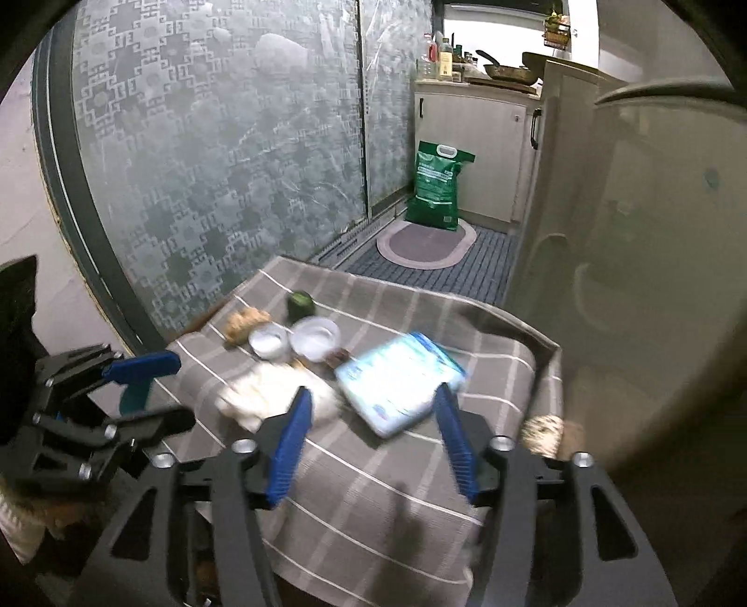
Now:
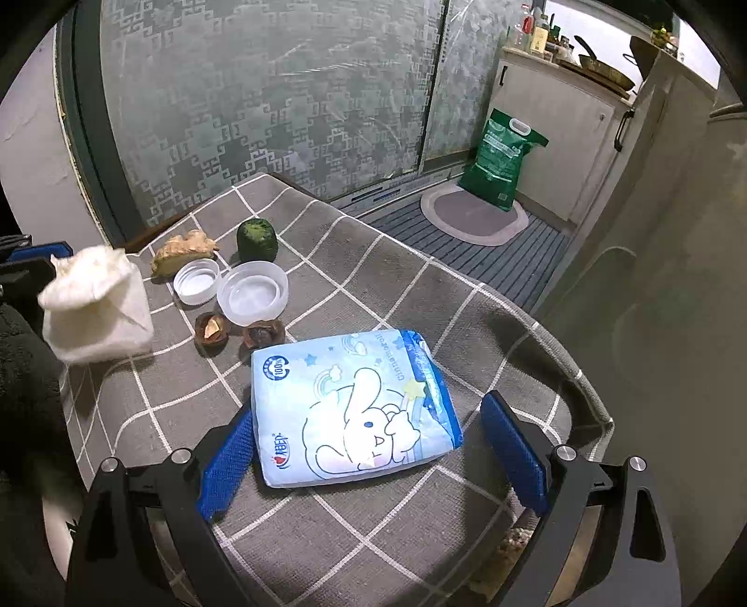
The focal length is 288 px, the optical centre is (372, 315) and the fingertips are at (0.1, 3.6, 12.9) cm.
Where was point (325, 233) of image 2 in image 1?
[346, 291]
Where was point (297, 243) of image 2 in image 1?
[327, 302]
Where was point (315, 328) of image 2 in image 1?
[362, 347]
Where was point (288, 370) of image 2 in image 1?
[361, 372]
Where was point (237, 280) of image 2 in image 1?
[299, 333]
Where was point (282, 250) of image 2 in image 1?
[318, 309]
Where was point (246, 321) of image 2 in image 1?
[319, 356]
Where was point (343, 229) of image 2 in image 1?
[356, 286]
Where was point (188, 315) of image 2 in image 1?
[272, 364]
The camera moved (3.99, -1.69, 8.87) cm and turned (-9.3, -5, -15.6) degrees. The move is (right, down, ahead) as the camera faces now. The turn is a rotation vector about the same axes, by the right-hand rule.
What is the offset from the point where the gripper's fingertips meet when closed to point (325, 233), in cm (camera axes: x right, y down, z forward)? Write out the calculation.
Match in image 1: (346, 291)
Lens distortion: small
Corrected for the turn = (346, 291) rotated by (9.3, 5, 15.6) degrees = (385, 241)
Shift in x = 385 - 325 = 60 px
Pixels from centre = 385 - 372 = 13 px
Depth = (focal length * move right - pixels from centre * move ahead) / shift = (288 * 3.99 - 13 * 8.87) / 60 = (1149.12 - 115.31) / 60 = 1033.81 / 60 = 17.2 cm
Right of the camera: about -3.0 cm
Down from the camera: about -5.1 cm
Offset = (right, down, depth) - fingertips = (-3.0, -5.1, 17.2) - (0.1, 3.6, 12.9) = (-3.1, -8.7, 4.3) cm
Between the fingers? no
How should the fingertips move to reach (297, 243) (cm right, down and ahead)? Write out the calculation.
Match in image 1: (327, 302)
Lens distortion: small
Corrected for the turn = (327, 302) rotated by (9.3, 5, 15.6) degrees = (363, 247)
Shift in x = 363 - 297 = 66 px
Pixels from centre = 363 - 372 = -9 px
Depth = (focal length * move right - pixels from centre * move ahead) / shift = (288 * 3.99 - (-9) * 8.87) / 66 = (1149.12 - (-79.83)) / 66 = 1228.95 / 66 = 18.6 cm
Right of the camera: about -5.1 cm
Down from the camera: about -4.8 cm
Offset = (right, down, depth) - fingertips = (-5.1, -4.8, 18.6) - (0.1, 3.6, 12.9) = (-5.2, -8.4, 5.7) cm
Between the fingers? no
